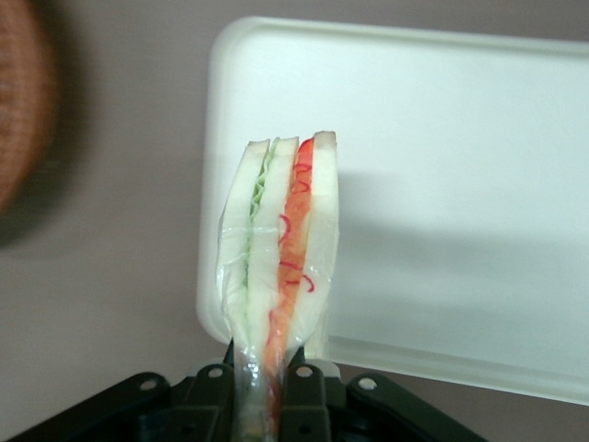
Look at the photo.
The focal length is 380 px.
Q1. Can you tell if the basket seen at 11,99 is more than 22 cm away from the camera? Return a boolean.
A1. True

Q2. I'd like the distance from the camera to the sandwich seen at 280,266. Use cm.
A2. 12.8 cm from the camera.

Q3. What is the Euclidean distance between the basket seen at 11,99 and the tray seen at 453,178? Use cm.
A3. Approximately 34.0 cm.

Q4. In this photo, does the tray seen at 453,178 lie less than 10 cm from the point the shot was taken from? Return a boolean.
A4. False

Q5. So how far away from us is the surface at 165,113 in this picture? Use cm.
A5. About 30.8 cm from the camera.

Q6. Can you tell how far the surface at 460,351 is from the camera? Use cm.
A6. The depth is 31.0 cm.

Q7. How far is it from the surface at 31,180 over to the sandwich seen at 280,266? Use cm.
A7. I'd say 31.2 cm.

